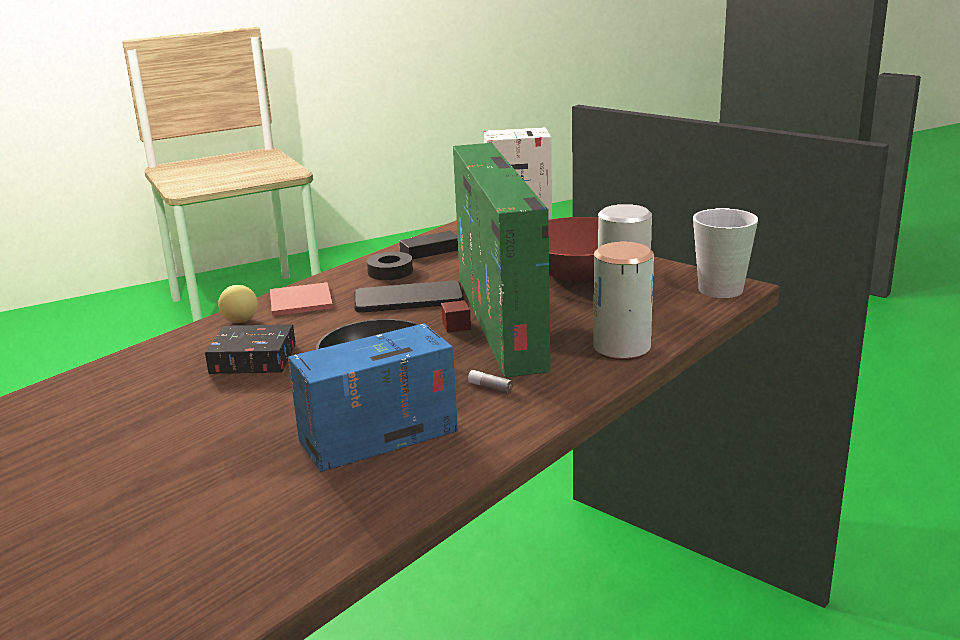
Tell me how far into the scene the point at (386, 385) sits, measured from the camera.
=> 92 cm.
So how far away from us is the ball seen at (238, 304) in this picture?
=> 122 cm.
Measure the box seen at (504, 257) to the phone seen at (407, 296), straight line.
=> 29 cm.
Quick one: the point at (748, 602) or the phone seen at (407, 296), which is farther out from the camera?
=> The point at (748, 602).
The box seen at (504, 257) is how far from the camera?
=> 103 cm.
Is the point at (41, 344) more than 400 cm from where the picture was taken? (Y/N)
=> N.
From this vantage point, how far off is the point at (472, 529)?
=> 205 cm.
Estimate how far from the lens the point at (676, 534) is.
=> 197 cm.
